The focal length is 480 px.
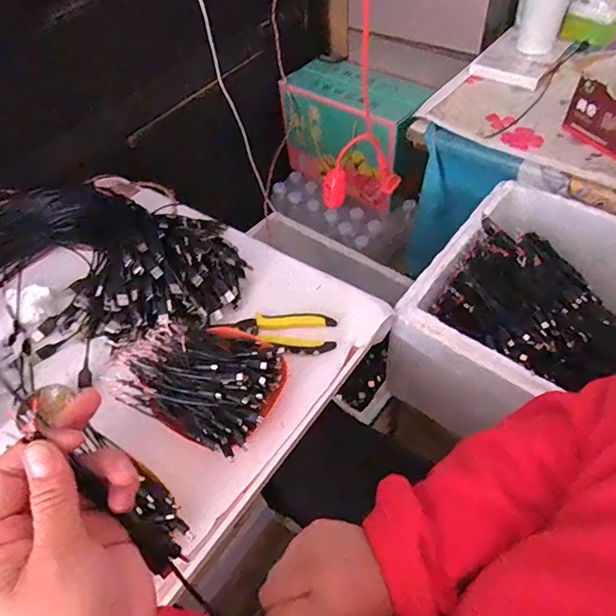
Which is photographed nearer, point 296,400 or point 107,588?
point 107,588

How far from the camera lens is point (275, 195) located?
48.28 inches

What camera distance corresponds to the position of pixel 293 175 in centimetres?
121.9

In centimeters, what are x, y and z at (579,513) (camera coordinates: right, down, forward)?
(15.8, 12.0, 27.8)

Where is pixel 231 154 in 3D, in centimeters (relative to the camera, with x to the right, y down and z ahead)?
(-15.6, -31.4, 97.5)

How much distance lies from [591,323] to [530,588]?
463 mm

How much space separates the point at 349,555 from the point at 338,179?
42.0 centimetres

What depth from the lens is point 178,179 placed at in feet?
2.98

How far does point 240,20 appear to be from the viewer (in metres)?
1.00

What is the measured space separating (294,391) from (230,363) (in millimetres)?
80

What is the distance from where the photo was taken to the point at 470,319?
2.115ft

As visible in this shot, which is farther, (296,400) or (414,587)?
(296,400)

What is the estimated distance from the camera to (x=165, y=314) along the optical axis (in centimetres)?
58.4

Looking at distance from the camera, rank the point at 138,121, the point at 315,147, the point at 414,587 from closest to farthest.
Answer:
the point at 414,587 < the point at 138,121 < the point at 315,147

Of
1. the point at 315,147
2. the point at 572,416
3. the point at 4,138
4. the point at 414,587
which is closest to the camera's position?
the point at 414,587

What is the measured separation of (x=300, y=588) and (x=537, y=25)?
3.273ft

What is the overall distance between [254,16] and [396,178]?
1.466 feet

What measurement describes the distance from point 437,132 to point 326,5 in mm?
501

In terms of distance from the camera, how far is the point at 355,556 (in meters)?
0.36

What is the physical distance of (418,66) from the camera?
3.192 feet

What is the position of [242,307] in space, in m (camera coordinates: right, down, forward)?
(-0.086, 0.000, 0.620)

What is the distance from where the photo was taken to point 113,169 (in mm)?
842

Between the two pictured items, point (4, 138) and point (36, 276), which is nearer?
point (36, 276)
